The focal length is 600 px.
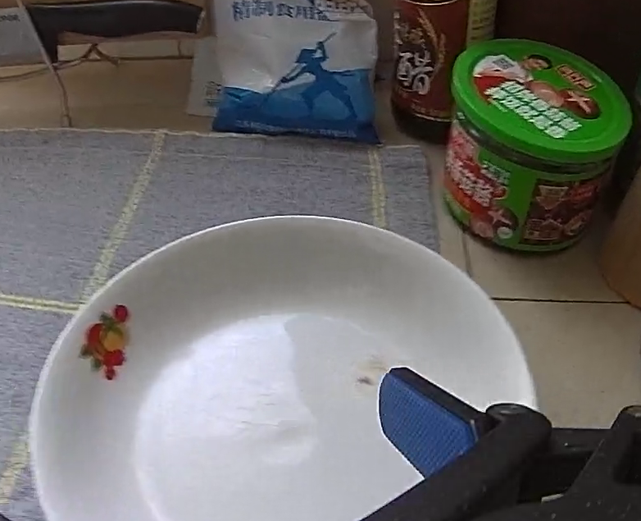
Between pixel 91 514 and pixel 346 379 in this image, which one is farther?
pixel 346 379

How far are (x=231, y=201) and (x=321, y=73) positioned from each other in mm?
103

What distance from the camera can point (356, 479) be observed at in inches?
9.09

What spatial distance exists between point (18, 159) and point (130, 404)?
23.3cm

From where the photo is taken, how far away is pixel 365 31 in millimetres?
389

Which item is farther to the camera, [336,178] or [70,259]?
[336,178]

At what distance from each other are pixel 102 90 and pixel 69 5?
0.09m

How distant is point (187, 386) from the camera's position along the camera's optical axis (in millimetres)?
258

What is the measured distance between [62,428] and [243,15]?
0.29 metres

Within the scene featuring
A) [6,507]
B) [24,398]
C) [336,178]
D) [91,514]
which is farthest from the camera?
[336,178]

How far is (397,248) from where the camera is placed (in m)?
0.26

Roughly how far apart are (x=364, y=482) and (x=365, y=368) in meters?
0.05

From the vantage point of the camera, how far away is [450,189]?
345 mm

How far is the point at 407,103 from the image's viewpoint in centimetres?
39.5

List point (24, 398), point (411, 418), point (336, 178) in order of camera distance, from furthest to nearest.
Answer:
point (336, 178)
point (24, 398)
point (411, 418)

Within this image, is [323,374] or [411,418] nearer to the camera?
[411,418]

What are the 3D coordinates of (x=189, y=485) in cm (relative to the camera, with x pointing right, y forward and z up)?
(-4.8, 22.5, -8.9)

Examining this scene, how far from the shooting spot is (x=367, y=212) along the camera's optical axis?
0.35 m

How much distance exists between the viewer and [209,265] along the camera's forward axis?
0.885 feet

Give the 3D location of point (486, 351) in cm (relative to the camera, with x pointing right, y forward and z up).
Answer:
(6.6, 23.5, -3.6)

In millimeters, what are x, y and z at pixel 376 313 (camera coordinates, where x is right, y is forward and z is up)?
(25, 272, -24)

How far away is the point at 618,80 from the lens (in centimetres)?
36.7

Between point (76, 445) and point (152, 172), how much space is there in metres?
0.21
